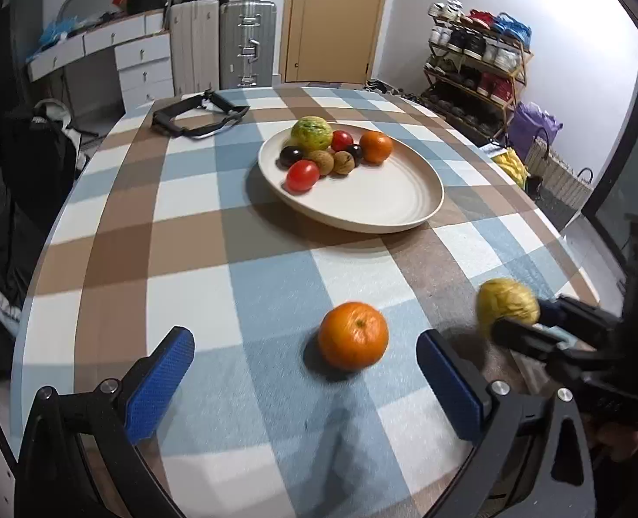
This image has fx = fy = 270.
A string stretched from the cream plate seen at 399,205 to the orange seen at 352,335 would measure 17 cm.
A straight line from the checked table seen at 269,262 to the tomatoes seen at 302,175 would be 9 cm long.
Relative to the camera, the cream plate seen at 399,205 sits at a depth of 27 cm.
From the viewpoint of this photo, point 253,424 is 13 cm away.
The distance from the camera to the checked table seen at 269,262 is 20 cm.
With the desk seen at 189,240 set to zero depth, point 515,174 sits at 52 cm.
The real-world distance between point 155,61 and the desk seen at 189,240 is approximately 167 cm.
